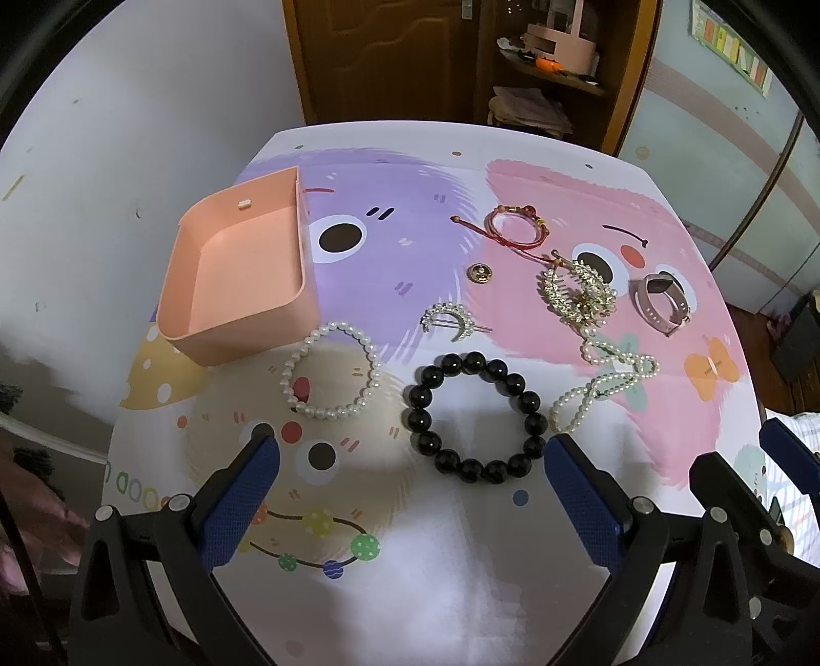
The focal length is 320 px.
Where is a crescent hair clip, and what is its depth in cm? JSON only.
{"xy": [451, 320], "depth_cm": 23.4}
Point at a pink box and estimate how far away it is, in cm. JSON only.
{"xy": [241, 277], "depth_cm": 25.7}
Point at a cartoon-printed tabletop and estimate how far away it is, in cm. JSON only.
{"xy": [461, 564], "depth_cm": 15.6}
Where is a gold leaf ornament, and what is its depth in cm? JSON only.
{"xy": [579, 292], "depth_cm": 24.7}
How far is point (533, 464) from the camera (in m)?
0.183
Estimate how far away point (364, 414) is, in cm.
20.2
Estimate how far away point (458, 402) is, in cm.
20.4
